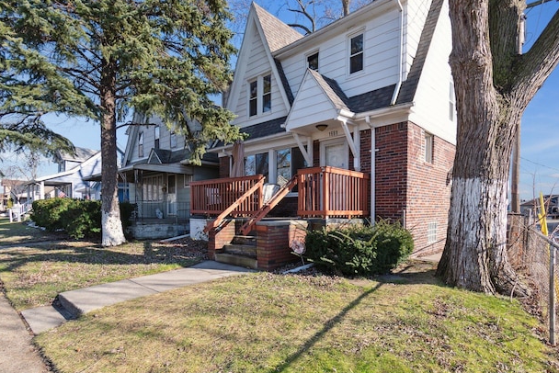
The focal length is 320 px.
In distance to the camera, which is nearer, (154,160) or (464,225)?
(464,225)

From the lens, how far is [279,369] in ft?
9.11

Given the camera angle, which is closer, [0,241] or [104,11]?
[104,11]

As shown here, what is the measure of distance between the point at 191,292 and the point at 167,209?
11964 mm

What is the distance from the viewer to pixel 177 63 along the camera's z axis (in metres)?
8.76

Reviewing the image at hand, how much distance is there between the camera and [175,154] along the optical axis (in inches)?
637

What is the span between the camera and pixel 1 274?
22.4 feet

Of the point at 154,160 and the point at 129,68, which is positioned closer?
the point at 129,68

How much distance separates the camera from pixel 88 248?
9751 mm

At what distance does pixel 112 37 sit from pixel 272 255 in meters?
7.13

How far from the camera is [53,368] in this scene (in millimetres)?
3006

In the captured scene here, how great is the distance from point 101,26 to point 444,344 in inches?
385

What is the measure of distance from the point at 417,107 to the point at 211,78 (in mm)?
6347

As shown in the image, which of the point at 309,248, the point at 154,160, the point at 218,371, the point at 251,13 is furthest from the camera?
the point at 154,160

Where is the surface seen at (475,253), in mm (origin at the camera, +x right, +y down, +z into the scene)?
(3169, 1076, 5078)

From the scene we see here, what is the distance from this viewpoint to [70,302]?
468 centimetres

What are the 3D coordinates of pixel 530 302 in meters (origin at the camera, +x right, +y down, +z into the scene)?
(3.81, 1.76, 4.76)

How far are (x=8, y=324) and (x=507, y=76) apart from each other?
8.28 m

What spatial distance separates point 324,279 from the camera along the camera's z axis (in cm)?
562

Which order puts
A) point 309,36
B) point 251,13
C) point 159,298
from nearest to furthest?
1. point 159,298
2. point 309,36
3. point 251,13

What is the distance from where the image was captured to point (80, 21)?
24.7 feet

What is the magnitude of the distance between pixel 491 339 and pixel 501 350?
23cm

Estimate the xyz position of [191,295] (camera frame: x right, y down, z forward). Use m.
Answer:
(-1.35, 1.67, 4.88)
